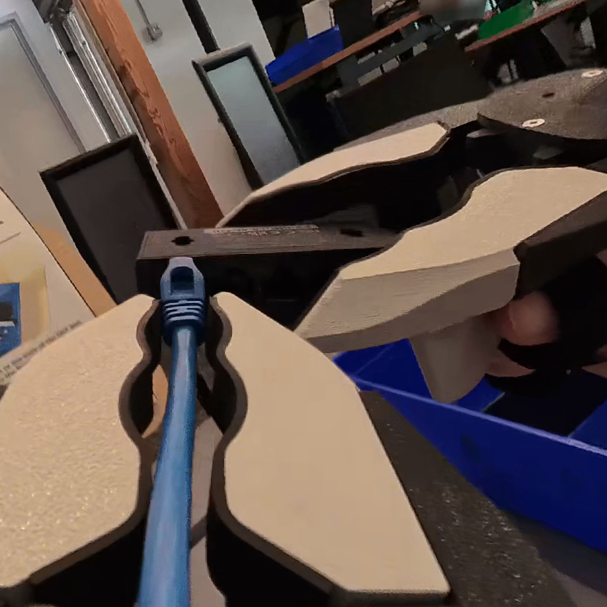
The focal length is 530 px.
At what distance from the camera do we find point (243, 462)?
79mm

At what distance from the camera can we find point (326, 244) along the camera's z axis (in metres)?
0.160

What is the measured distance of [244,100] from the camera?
1029 mm

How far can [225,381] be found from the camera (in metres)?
0.098

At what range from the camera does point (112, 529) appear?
0.064 meters

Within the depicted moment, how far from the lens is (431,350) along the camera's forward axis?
162 millimetres

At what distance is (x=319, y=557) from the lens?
0.068 meters
